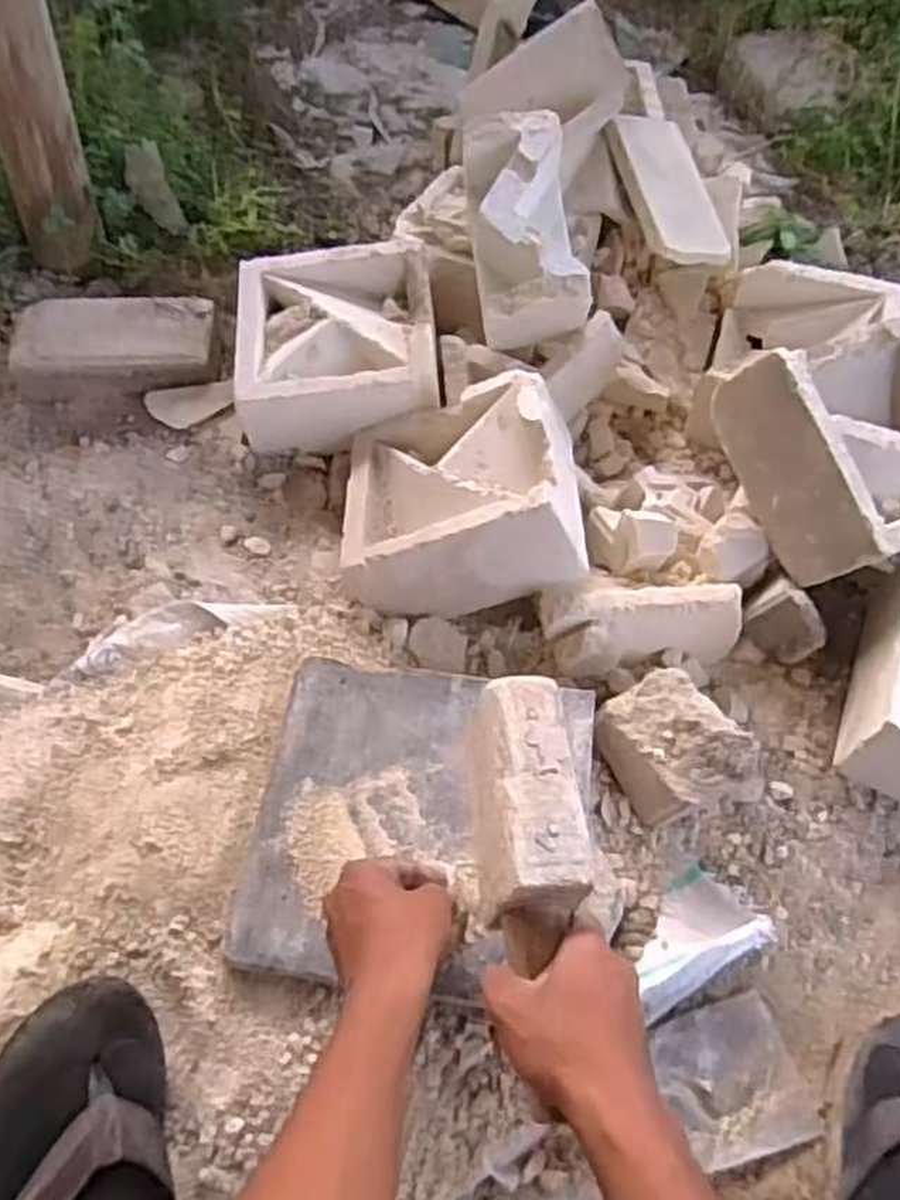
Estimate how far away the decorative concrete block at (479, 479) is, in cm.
86.6
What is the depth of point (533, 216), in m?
0.869
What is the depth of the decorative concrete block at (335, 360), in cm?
95.9
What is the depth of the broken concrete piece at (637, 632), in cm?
80.4
